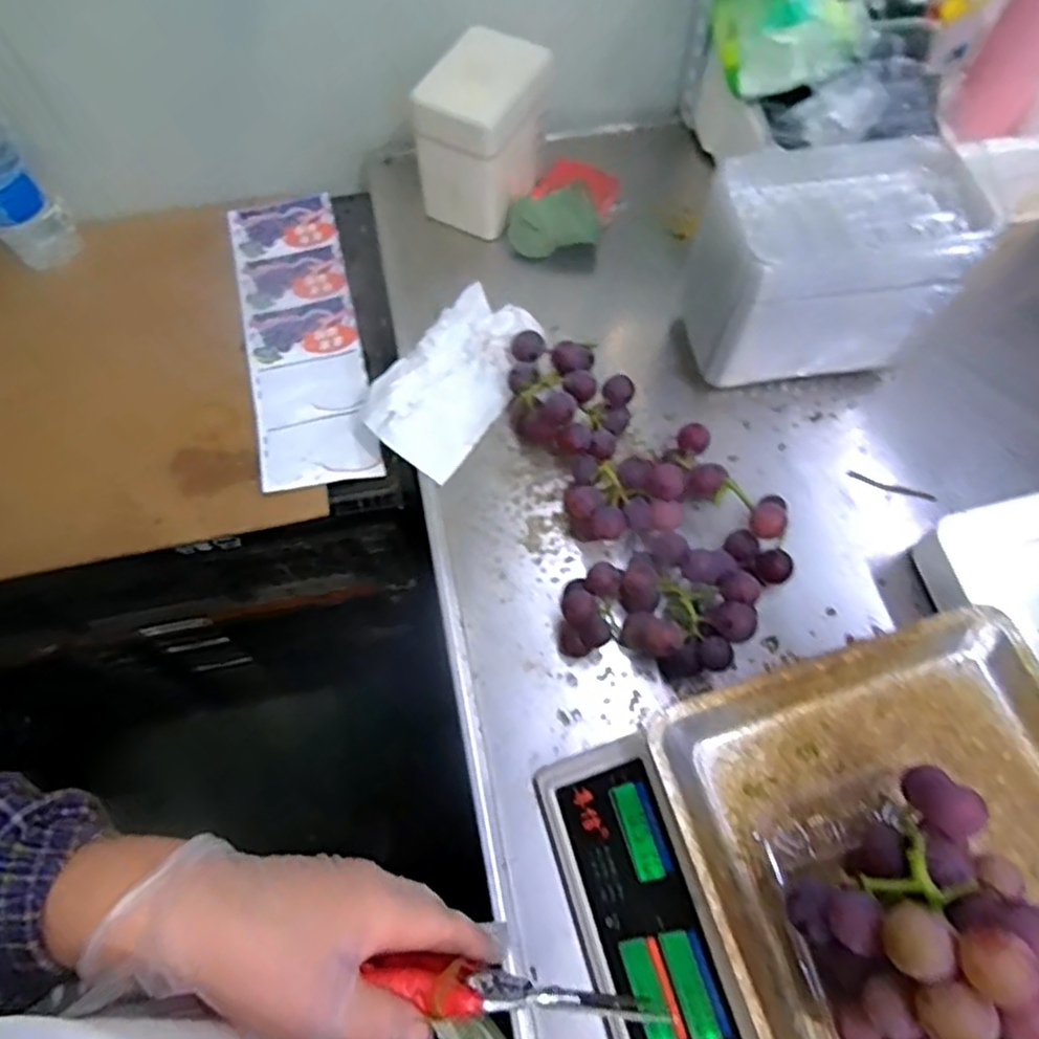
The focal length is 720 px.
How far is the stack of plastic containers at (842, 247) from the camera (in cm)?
60.9
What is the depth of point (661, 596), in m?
0.514
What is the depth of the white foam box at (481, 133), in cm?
70.1
